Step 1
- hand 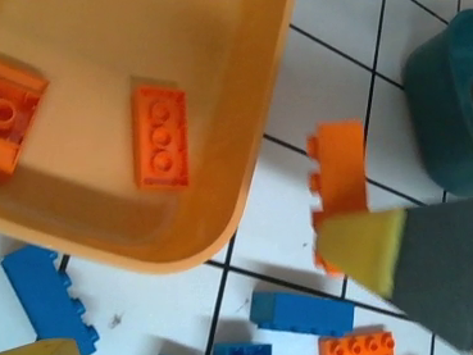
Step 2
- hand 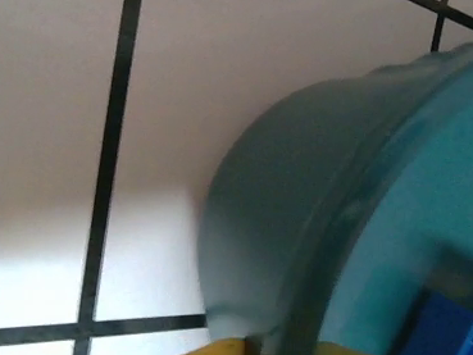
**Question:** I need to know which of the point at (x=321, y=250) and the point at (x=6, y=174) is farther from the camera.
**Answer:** The point at (x=6, y=174)

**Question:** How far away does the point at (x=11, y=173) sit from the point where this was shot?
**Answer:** Roughly 10.4 cm

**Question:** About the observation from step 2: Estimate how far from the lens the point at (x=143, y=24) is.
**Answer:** Roughly 11.1 cm

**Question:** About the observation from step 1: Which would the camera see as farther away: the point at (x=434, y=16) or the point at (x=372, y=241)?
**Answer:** The point at (x=434, y=16)

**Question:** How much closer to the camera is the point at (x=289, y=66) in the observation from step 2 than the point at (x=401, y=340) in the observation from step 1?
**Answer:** 26.2 cm

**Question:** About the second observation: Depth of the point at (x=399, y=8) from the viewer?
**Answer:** Roughly 14.9 cm

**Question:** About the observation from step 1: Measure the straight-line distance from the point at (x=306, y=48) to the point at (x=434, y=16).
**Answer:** Roughly 17.6 cm

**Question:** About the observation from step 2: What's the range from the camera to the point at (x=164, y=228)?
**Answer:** Roughly 12.3 cm

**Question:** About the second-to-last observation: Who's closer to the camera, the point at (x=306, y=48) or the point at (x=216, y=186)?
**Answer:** The point at (x=216, y=186)

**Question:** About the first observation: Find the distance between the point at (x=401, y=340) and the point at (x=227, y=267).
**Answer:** Roughly 16.4 cm

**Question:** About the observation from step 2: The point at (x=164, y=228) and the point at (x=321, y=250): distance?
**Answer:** Roughly 6.2 cm

